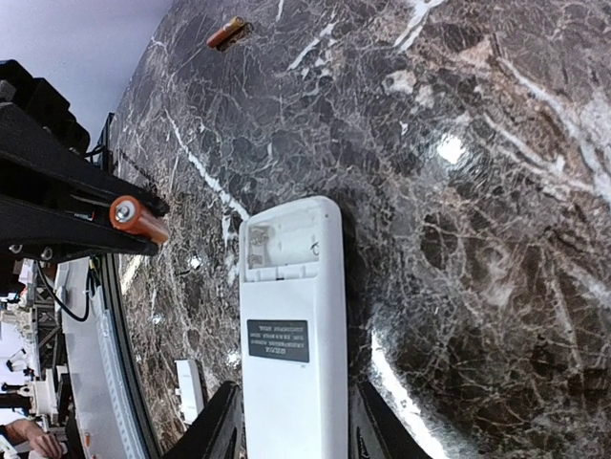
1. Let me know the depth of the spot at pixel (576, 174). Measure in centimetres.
7.7
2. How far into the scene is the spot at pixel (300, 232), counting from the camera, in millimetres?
136
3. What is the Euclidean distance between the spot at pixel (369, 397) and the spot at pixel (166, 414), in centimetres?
23.0
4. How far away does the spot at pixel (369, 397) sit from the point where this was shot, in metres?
0.081
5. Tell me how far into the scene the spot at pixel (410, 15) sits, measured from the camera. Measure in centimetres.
12.5
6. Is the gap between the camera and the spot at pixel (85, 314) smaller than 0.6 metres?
yes
